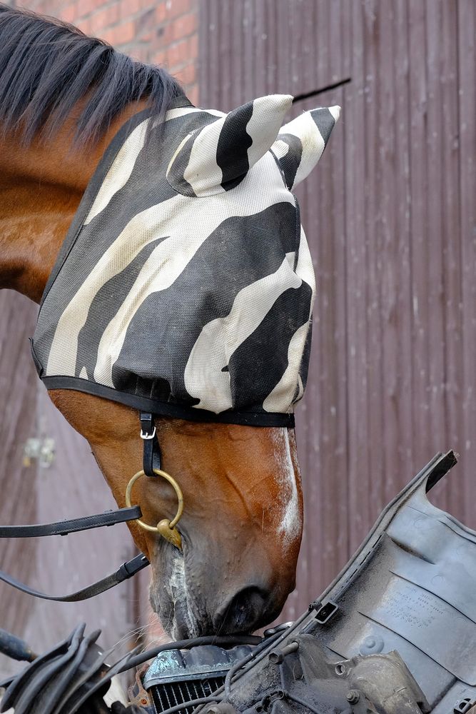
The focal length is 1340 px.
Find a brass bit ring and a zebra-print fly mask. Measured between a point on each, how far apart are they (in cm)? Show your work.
Brass bit ring: pixel (165, 523), depth ~ 154.5 cm
Zebra-print fly mask: pixel (189, 266), depth ~ 150.5 cm
Gap in the image plane ~ 29.3 cm
Depth gap = 154.5 - 150.5 = 4.0 cm
Distance = sqrt(gap in the image plane**2 + depth gap**2) = sqrt(29.3**2 + 4.0**2) = 29.6 cm
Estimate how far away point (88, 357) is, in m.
1.554
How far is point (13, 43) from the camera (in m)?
1.683
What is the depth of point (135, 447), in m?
1.563
